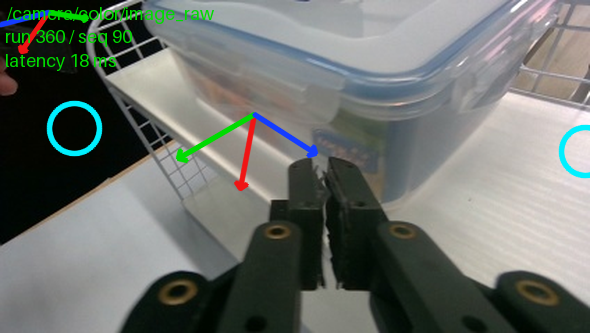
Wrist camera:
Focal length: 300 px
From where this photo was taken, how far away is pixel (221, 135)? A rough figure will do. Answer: 19 cm
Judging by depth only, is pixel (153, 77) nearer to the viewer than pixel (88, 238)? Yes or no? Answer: Yes
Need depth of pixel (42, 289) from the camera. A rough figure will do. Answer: 37 cm
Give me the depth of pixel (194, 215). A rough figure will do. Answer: 40 cm
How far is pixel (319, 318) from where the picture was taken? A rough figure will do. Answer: 28 cm
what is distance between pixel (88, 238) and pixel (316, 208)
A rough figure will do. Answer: 45 cm
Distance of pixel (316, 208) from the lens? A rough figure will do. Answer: 8 cm
